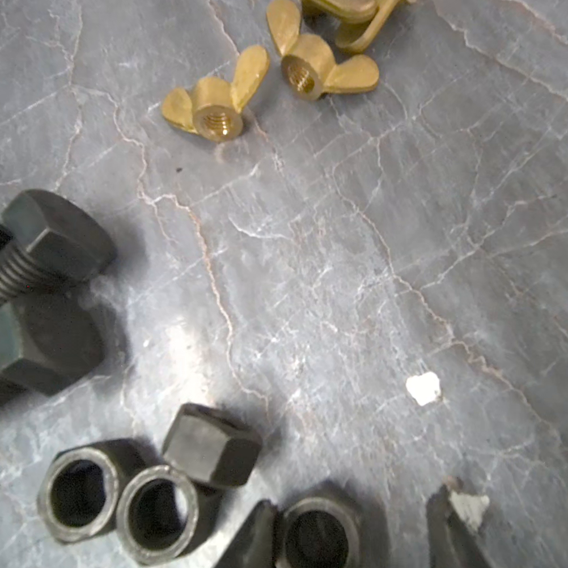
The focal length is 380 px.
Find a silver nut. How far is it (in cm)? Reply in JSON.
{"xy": [166, 520], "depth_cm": 10.1}
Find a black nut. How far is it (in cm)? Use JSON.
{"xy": [211, 449], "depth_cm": 8.6}
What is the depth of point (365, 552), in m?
0.097
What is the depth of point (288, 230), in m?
0.119
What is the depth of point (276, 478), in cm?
10.3
